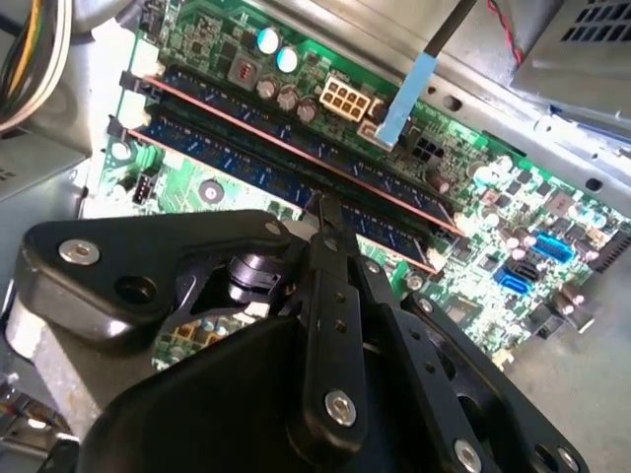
Estimate the camera's range to the point at (337, 46).
A: 32.8 cm
B: 16.4 cm
C: 65.8 cm
Answer:
B
Work out how far the point at (162, 273) is from the point at (337, 46).
A: 8.4 cm
B: 5.3 cm
C: 13.1 cm
Answer:
C
Let me know the depth of the point at (625, 269).
A: 166.9 cm
B: 18.8 cm
C: 80.7 cm
D: 39.0 cm
Answer:
B
Which sits closer to the camera, the point at (400, 248) or the point at (44, 427), in this frame?
A: the point at (44, 427)
B: the point at (400, 248)
Answer:
B
